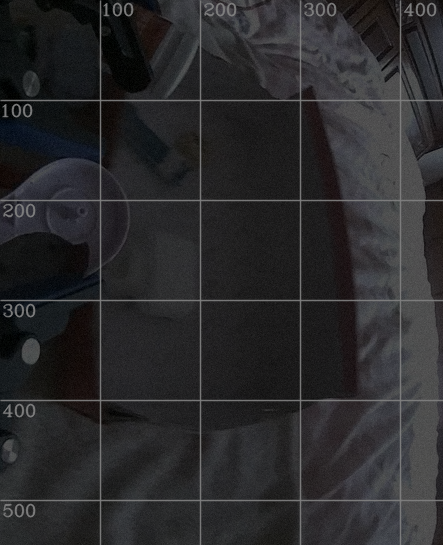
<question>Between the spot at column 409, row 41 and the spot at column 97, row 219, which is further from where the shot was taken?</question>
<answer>the spot at column 409, row 41</answer>
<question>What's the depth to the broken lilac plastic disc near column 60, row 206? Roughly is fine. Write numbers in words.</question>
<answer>four inches</answer>
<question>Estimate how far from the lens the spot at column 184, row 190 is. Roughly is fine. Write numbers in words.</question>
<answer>ten inches</answer>
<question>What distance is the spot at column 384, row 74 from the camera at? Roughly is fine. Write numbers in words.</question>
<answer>forty-four inches</answer>
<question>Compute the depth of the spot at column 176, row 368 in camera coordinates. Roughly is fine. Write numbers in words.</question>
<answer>nine inches</answer>
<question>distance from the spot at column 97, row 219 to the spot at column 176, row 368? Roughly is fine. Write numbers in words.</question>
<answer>five inches</answer>
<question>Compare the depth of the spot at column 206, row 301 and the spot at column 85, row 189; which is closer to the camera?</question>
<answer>the spot at column 85, row 189</answer>
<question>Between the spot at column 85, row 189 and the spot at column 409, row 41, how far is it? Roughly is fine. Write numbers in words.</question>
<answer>fifty-nine inches</answer>
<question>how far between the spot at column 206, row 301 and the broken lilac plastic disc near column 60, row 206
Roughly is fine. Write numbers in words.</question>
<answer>six inches</answer>
